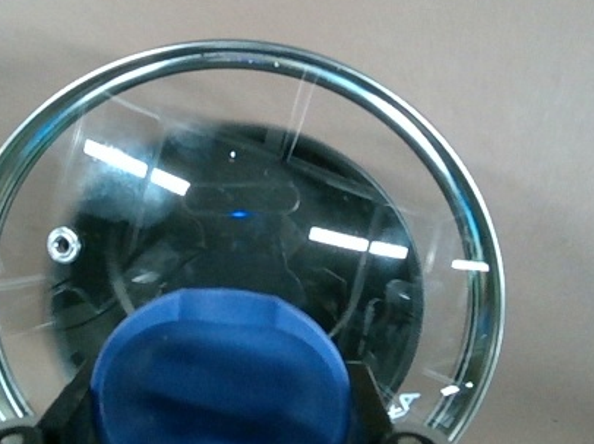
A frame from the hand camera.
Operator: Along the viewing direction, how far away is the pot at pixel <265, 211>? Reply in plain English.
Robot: Around 23.8 cm.
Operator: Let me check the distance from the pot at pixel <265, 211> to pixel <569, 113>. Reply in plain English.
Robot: Looks like 20.3 cm.
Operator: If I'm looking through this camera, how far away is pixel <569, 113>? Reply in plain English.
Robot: About 33.3 cm from the camera.
